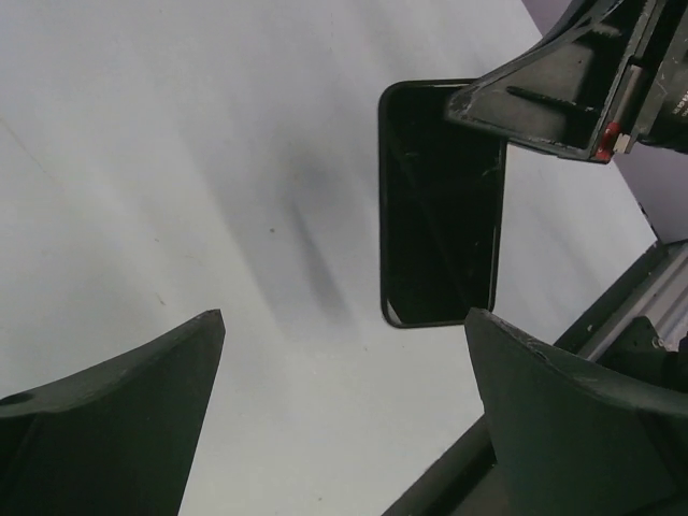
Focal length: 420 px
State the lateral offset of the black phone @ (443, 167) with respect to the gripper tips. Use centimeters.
Looks like 5.9 centimeters to the right.
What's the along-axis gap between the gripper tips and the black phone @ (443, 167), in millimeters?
The black phone @ (443, 167): 120 millimeters.
